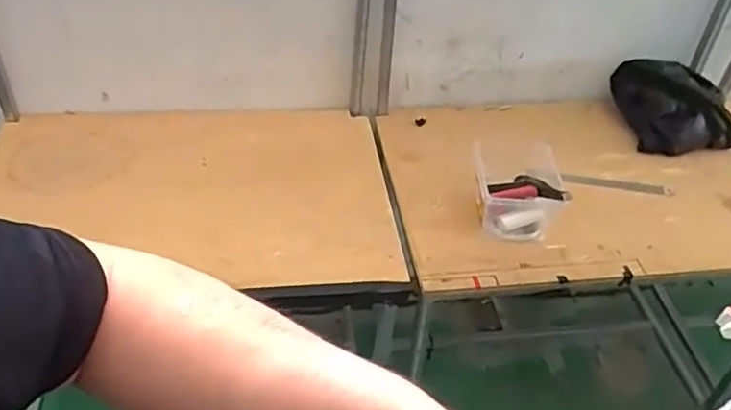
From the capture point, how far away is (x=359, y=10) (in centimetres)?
142.8

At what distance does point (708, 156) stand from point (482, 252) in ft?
2.235

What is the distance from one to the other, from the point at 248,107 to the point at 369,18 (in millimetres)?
364

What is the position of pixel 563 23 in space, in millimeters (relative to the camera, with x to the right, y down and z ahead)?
(503, -462, 1565)

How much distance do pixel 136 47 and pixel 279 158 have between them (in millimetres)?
408

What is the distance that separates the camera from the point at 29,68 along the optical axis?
1.346m

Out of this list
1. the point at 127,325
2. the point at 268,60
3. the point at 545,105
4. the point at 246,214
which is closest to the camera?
the point at 127,325

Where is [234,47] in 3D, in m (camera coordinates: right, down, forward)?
(-0.303, -0.365, 1.408)

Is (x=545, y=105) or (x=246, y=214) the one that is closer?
(x=246, y=214)

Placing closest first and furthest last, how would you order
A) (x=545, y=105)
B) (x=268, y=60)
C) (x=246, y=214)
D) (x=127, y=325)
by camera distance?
(x=127, y=325) → (x=246, y=214) → (x=268, y=60) → (x=545, y=105)

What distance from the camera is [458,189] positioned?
1.366m

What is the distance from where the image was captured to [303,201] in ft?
4.306

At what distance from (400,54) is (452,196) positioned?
41.7cm

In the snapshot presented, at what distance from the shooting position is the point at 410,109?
1.618 m

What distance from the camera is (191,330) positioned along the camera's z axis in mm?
365

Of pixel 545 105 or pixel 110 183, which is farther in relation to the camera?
pixel 545 105

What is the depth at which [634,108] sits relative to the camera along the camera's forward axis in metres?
1.545

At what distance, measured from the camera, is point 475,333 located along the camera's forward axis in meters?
1.811

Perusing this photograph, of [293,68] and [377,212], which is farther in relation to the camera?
[293,68]

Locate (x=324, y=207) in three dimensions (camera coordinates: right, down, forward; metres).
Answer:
(-0.089, 0.006, 1.311)

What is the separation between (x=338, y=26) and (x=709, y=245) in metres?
0.932

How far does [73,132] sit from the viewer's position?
1391 mm

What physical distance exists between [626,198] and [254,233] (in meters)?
0.811
